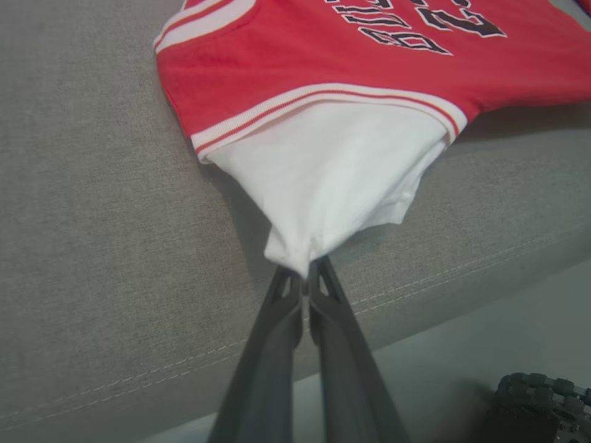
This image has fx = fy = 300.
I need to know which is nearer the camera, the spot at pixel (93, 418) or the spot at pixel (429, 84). spot at pixel (93, 418)
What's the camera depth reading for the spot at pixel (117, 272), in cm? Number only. 15.7
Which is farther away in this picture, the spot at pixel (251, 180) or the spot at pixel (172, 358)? spot at pixel (172, 358)
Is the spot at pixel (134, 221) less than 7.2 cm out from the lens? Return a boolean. False
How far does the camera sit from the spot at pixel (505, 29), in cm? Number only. 26.2
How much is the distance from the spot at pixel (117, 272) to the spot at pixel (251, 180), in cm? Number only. 8.8
